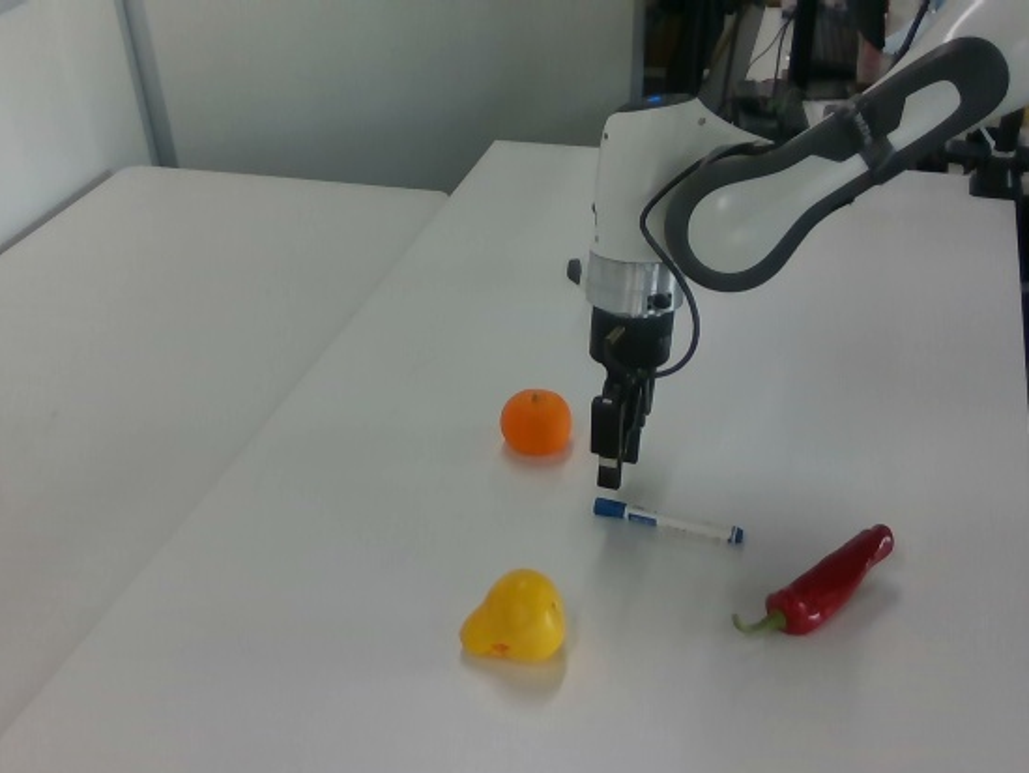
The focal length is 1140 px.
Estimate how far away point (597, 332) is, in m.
1.034
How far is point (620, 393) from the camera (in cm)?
103.6
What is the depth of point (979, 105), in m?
0.799
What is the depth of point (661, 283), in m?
0.987
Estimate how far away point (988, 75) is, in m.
0.792
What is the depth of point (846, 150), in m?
0.823
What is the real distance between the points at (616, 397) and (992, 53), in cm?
39.5
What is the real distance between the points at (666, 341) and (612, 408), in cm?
8.1
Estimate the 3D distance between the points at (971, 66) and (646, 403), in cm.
40.8
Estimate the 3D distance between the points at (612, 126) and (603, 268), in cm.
12.0
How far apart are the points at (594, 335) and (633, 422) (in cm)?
8.7
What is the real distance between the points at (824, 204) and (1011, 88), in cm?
14.4
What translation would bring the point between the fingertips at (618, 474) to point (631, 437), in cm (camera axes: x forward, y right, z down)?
1.1, 1.5, -3.7
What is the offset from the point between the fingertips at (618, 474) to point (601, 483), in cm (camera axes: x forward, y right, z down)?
-3.6, -2.2, 0.8
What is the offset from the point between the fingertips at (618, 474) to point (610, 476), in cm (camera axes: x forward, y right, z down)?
-4.4, -1.4, 0.1
